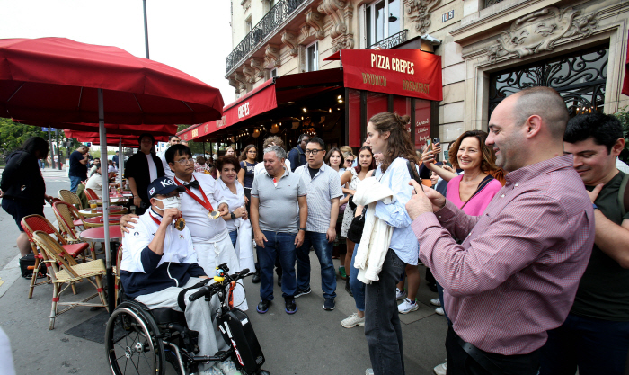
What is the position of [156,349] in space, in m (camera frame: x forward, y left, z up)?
(2.05, 1.11, -1.13)

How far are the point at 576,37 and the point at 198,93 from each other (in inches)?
257

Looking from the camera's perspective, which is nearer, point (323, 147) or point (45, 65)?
point (45, 65)

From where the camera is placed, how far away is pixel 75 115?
3984 mm

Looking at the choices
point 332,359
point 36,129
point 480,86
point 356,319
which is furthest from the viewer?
point 36,129

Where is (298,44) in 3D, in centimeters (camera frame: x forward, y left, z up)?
(1252, 67, 612)

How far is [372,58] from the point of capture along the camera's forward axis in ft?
20.0

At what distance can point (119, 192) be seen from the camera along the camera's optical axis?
7910 millimetres

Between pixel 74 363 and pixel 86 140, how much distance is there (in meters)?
11.0

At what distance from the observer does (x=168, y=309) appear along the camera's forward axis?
232 cm

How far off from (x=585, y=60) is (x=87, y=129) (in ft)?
32.1

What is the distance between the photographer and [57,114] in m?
3.87

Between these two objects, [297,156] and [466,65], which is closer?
[297,156]

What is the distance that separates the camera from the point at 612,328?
1.53 metres

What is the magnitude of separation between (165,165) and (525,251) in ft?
17.7

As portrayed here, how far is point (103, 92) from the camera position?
368cm

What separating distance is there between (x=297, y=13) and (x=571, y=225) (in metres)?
12.5

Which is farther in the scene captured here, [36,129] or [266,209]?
[36,129]

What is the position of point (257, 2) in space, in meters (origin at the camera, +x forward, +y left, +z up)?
(16.38, 3.20, 10.37)

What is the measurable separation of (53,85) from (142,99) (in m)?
0.90

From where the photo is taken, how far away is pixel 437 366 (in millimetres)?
2555

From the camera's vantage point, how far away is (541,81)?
6020 millimetres

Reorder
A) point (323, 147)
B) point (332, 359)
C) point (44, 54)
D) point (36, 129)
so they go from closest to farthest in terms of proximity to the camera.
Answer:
point (44, 54) < point (332, 359) < point (323, 147) < point (36, 129)
